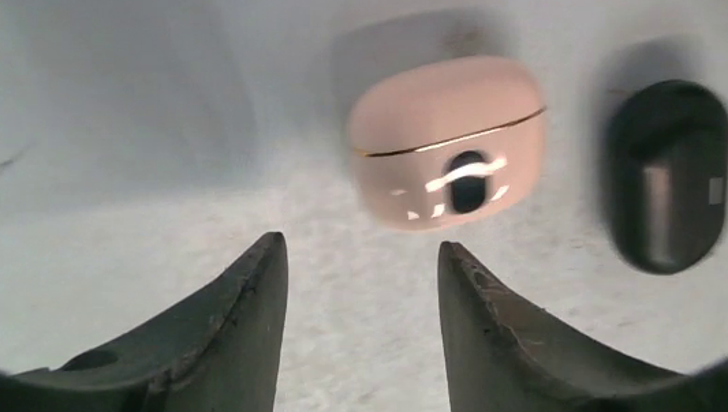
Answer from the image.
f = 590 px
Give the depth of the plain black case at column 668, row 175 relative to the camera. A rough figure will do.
171 mm
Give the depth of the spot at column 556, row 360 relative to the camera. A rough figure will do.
77 mm
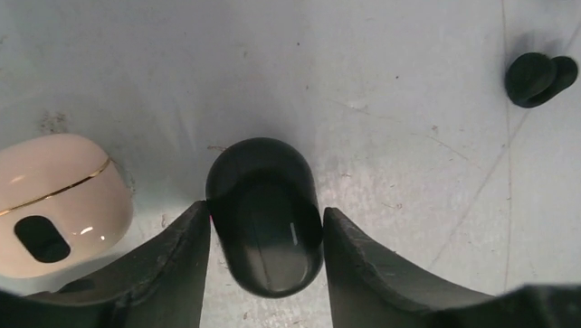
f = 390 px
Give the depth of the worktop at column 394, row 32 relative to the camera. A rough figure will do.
144 mm
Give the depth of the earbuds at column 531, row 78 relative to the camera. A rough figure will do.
155 mm
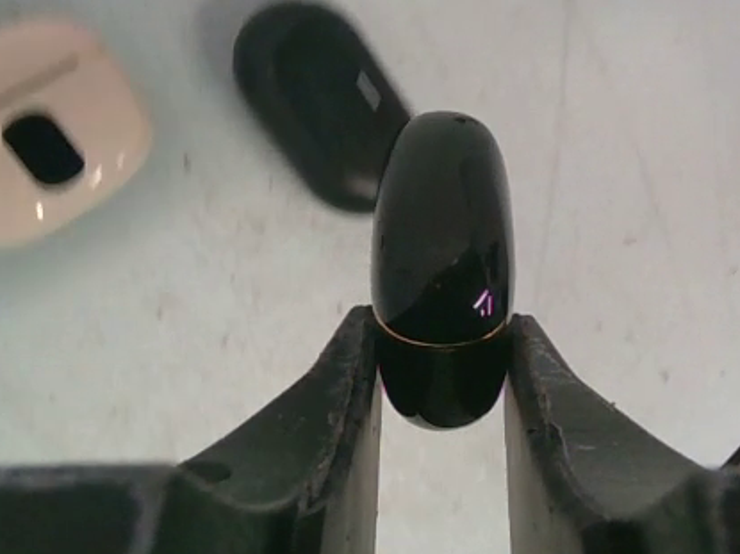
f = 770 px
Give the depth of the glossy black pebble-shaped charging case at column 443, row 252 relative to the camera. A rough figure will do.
117 mm
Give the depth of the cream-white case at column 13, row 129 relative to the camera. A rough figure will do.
180 mm
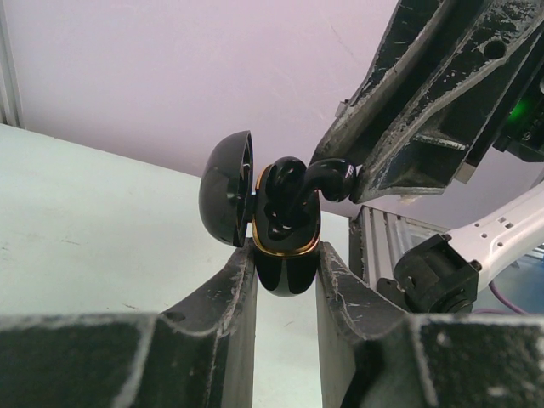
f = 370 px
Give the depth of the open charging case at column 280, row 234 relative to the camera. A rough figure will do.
115 mm
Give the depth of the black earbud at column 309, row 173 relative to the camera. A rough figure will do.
111 mm
